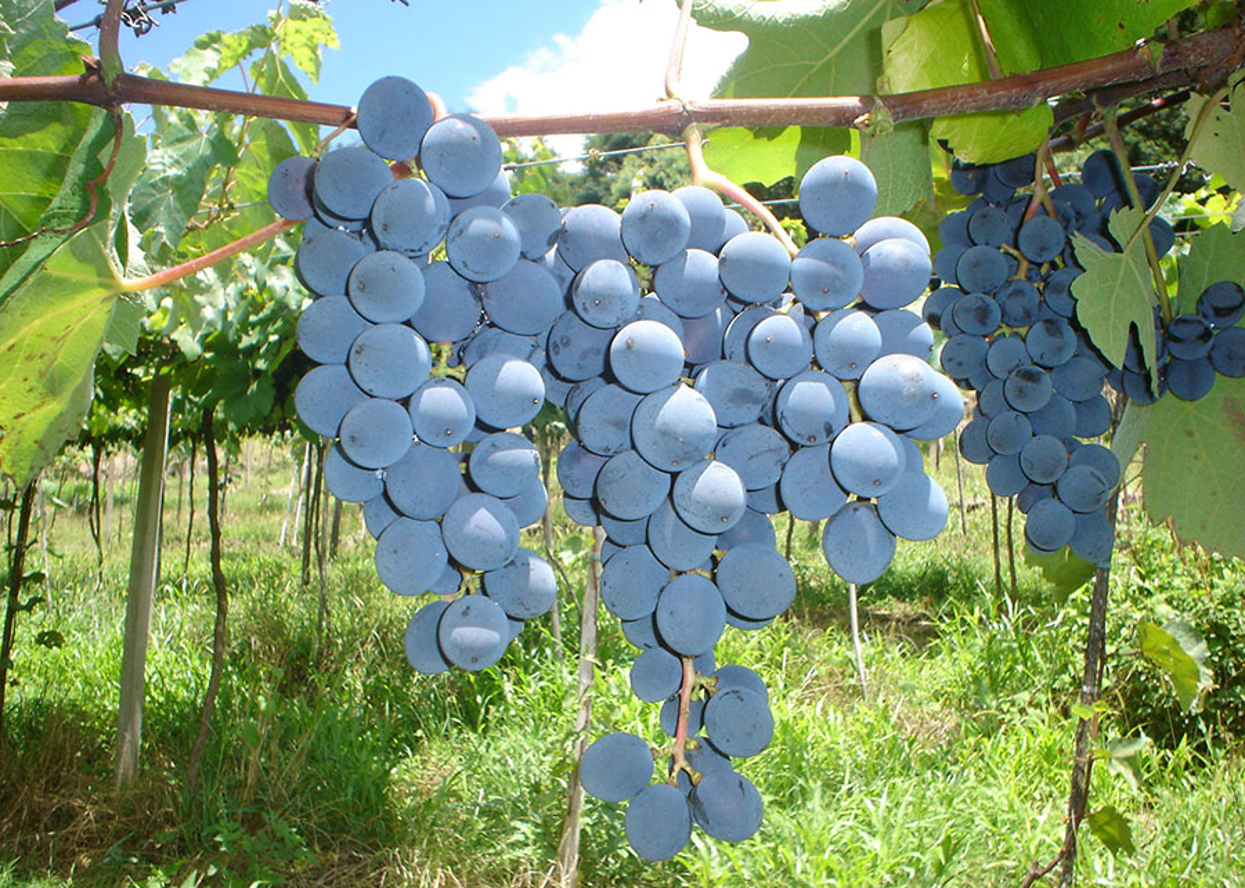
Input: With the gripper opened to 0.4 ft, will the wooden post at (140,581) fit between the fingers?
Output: yes
